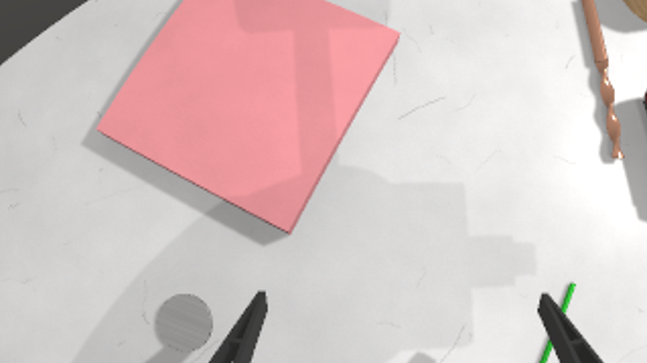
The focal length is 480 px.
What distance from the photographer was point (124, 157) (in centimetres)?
21.3

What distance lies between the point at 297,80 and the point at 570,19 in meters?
0.150

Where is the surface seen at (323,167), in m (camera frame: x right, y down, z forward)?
(0.000, -0.006, 0.200)

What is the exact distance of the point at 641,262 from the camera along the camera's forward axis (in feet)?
0.626

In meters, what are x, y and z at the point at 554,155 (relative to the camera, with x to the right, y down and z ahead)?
(0.107, -0.014, 0.206)

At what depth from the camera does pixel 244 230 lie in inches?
7.96

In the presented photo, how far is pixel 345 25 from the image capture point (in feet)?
0.711

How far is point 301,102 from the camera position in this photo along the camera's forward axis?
20.7 cm

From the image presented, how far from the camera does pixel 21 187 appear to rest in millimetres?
212

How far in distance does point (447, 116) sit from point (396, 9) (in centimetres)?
6.2

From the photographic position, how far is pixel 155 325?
193 millimetres

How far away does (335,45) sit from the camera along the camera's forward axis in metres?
0.214

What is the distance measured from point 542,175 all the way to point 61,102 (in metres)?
0.238
